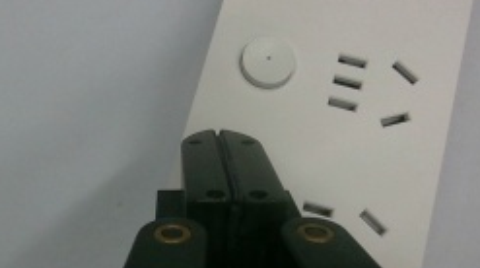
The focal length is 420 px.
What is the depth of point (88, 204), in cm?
14.1
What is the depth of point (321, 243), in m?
0.073
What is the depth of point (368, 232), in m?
0.106
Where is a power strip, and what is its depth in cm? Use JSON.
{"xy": [329, 76], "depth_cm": 11.4}
